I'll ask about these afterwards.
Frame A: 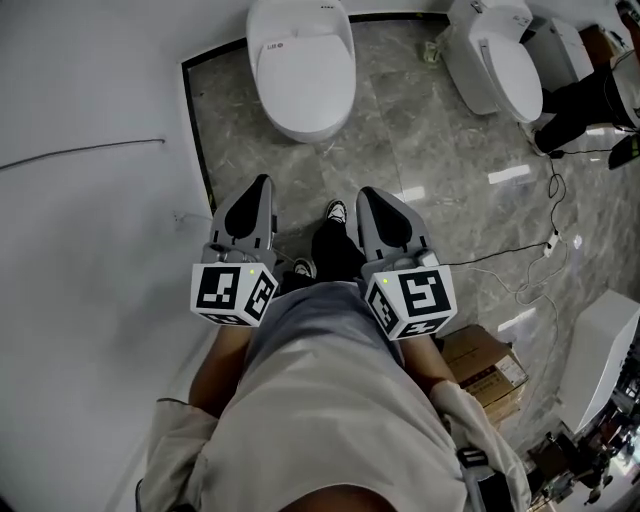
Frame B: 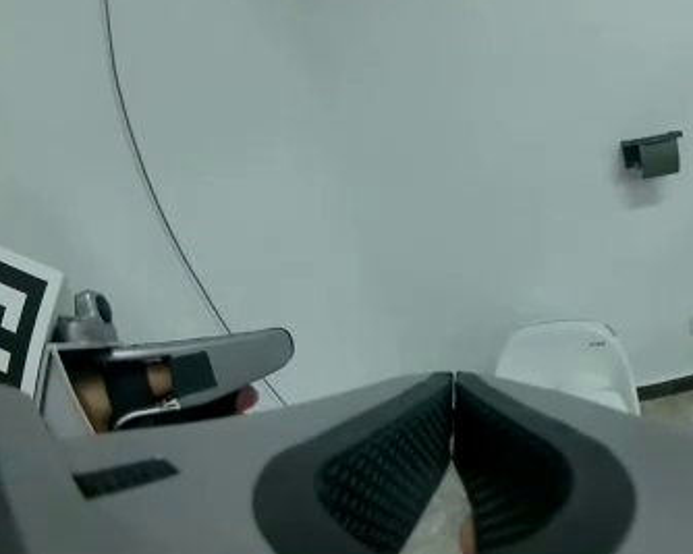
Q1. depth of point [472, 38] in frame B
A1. 80.2 centimeters

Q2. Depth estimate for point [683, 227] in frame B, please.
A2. 64.3 centimeters

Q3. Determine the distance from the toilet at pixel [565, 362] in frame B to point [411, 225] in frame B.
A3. 71.6 centimeters

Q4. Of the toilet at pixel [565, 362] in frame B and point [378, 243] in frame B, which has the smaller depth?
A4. The toilet at pixel [565, 362] in frame B

